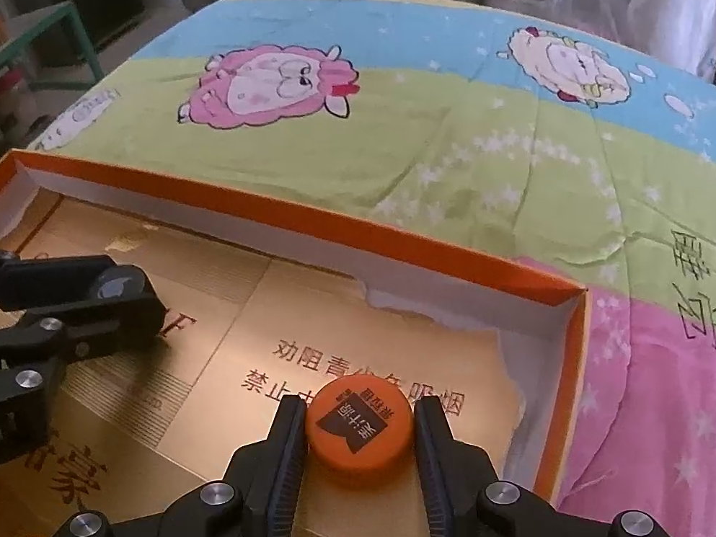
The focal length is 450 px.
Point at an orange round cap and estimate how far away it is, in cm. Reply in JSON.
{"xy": [358, 422], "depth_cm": 11.4}
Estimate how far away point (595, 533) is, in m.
0.07
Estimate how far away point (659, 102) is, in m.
0.23
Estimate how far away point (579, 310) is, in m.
0.12
